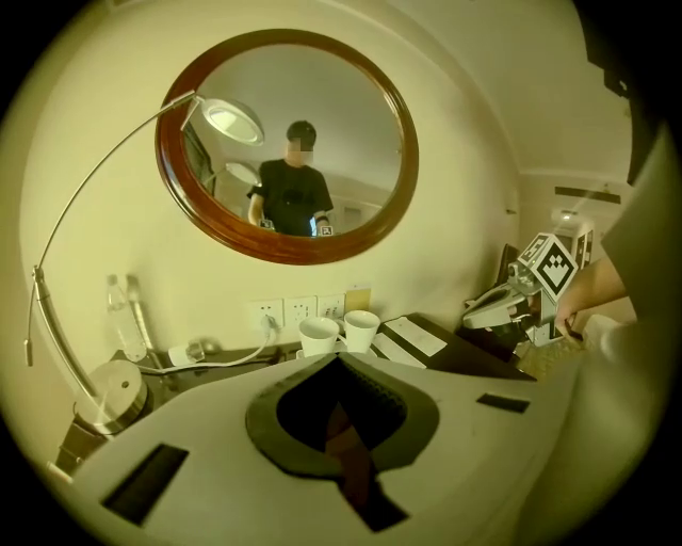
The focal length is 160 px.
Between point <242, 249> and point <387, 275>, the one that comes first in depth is point <242, 249>.
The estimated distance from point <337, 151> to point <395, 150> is 24.2 centimeters.
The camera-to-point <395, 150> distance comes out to 47.1 centimeters.
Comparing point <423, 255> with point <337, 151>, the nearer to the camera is point <337, 151>.
